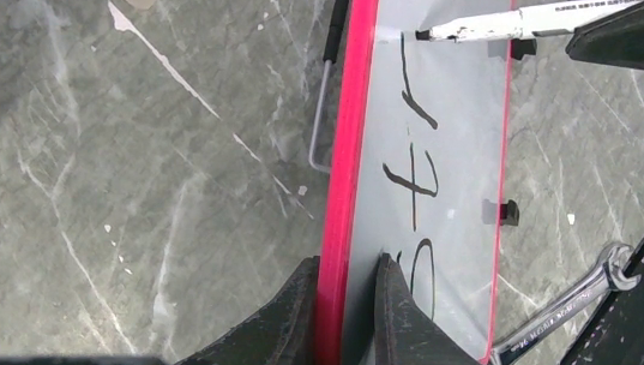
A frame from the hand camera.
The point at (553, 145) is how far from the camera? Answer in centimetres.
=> about 45 cm
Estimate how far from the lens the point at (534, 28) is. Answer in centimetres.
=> about 16 cm
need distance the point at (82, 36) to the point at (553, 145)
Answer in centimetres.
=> about 38 cm
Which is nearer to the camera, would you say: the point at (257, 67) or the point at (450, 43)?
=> the point at (450, 43)
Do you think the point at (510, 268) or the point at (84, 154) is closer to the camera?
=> the point at (84, 154)
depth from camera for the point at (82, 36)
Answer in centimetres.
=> about 35 cm
